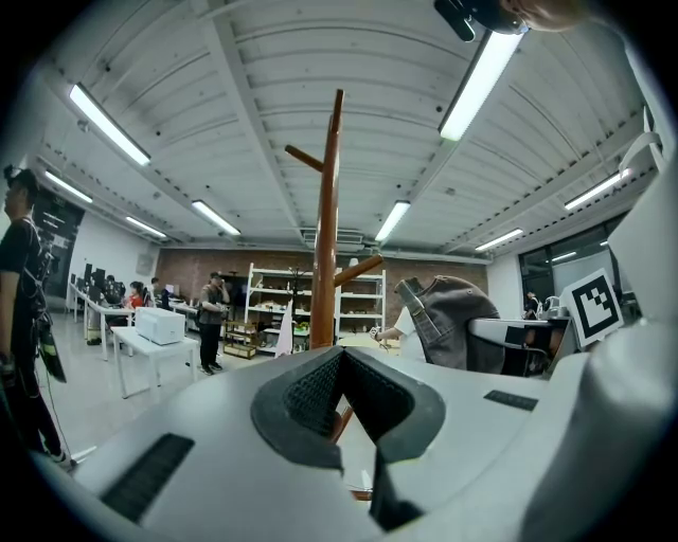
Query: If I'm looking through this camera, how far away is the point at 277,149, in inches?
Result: Its depth is about 58.7 in.
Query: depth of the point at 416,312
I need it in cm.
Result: I'd estimate 20.4 cm.
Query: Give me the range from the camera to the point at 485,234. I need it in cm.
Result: Close to 261.8 cm.
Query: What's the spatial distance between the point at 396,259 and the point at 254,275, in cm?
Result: Roughly 342.9 cm.
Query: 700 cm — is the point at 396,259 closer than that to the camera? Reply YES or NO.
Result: YES.
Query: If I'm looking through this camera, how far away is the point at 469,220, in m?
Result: 2.600 m, roughly.
